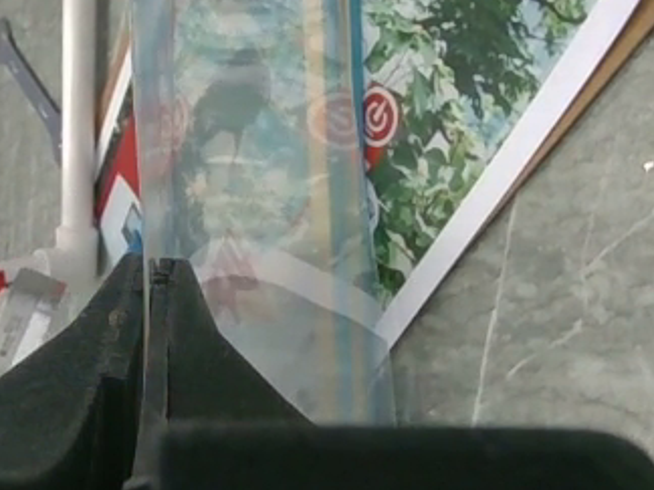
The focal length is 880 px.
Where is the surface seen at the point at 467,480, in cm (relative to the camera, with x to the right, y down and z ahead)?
(0.5, 0.9, 3.4)

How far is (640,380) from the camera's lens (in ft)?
1.12

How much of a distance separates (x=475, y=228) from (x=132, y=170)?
309 mm

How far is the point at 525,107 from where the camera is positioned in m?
0.35

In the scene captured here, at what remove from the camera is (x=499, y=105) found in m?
0.36

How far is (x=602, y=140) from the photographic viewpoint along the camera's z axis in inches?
13.38

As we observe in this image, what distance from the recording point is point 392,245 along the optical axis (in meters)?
0.42

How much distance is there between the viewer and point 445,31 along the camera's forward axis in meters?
0.38

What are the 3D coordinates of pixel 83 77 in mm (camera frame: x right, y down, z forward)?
(-183, -125, 632)

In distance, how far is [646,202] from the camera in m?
0.33

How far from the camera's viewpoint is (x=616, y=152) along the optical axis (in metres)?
0.34

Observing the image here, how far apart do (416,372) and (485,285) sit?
0.204ft

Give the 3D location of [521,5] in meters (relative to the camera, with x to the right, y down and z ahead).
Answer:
(0.074, -0.094, 0.348)

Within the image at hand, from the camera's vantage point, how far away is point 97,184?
0.66 m
